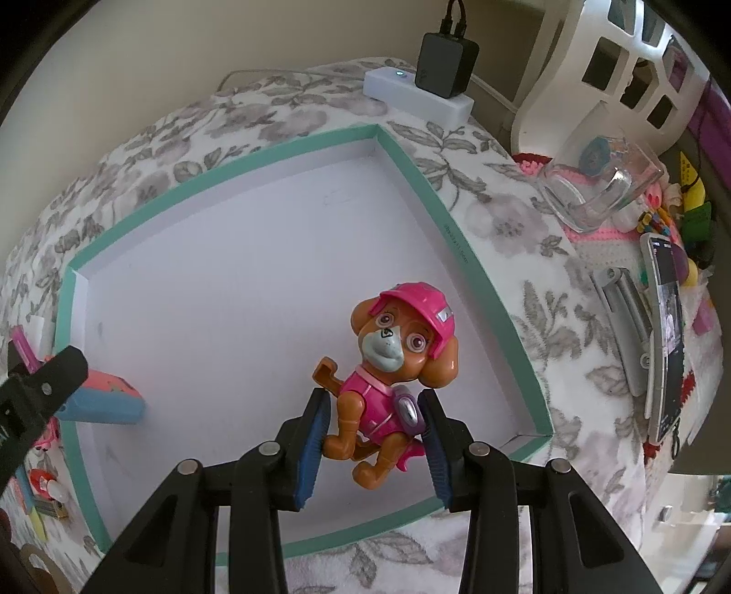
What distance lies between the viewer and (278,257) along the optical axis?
16.6cm

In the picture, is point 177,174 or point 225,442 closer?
point 225,442

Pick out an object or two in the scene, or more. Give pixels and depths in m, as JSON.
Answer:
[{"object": "teal-rimmed tray", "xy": [480, 273], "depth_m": 0.140}]

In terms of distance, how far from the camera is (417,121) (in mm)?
227

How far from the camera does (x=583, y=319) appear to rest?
0.164m

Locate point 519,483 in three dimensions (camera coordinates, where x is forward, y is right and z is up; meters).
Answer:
(0.064, 0.044, -0.047)

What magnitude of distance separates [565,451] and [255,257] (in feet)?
0.777

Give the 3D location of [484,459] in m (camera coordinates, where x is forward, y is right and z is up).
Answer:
(0.069, 0.033, -0.040)

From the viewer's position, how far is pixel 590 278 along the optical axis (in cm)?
18.1

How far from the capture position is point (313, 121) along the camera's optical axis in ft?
0.722

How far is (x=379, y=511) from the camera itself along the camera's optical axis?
123 mm

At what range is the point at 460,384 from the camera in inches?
5.73

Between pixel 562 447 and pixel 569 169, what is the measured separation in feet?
0.908

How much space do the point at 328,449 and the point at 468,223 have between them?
0.170 m

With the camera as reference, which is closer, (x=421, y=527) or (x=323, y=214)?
(x=421, y=527)

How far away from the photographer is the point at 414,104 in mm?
220

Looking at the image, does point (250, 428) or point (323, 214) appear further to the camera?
point (323, 214)

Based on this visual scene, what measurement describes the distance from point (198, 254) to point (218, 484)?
158mm
